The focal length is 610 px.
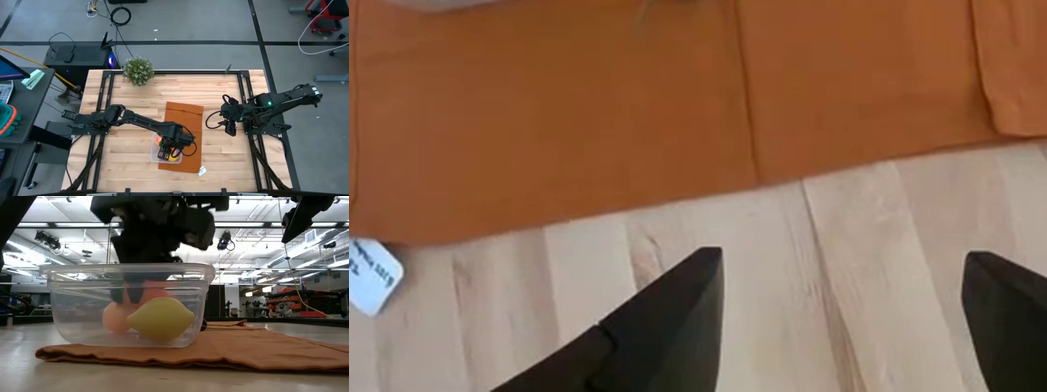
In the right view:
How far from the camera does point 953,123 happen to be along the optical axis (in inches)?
11.36

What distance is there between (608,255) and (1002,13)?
23.4cm

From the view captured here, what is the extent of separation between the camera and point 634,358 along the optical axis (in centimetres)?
6.8

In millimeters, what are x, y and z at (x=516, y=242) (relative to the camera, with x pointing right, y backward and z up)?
(-92, -329, -23)

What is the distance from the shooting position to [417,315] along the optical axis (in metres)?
0.34

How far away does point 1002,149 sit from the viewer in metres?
0.28

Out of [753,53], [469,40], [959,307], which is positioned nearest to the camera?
[959,307]

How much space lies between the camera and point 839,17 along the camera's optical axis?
31.0 cm

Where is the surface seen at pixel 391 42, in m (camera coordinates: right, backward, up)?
(-0.171, -0.365, 0.087)

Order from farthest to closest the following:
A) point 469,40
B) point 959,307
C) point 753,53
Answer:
point 469,40, point 753,53, point 959,307

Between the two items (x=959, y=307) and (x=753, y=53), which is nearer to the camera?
(x=959, y=307)

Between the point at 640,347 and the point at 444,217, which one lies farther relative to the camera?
the point at 444,217

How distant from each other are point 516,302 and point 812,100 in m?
0.18

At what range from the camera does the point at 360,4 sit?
37.4cm

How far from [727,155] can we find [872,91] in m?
0.08

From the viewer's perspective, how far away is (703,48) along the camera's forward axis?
322 millimetres

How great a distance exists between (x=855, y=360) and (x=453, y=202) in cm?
21.9

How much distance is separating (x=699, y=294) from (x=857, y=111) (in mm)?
236

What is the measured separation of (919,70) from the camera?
297 mm

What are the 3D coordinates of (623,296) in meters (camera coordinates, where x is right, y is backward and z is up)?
(-0.036, -0.314, -0.050)

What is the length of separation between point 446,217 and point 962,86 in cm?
27.2

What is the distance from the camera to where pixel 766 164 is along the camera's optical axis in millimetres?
306

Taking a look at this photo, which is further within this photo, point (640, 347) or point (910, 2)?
point (910, 2)
